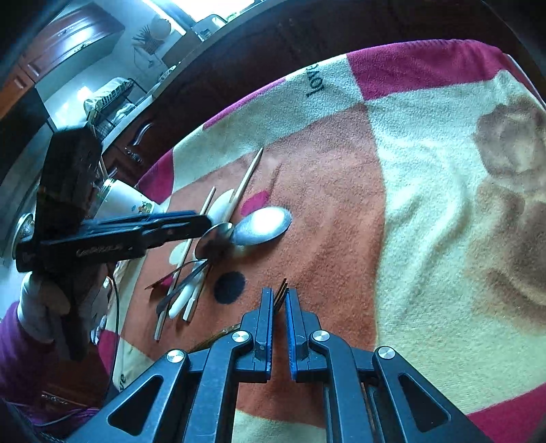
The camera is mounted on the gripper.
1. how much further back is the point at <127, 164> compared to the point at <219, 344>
0.699 meters
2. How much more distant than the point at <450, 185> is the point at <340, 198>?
0.048 meters
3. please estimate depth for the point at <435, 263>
0.086 meters
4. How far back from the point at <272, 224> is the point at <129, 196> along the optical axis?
0.128 meters
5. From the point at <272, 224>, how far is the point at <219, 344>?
0.105 meters
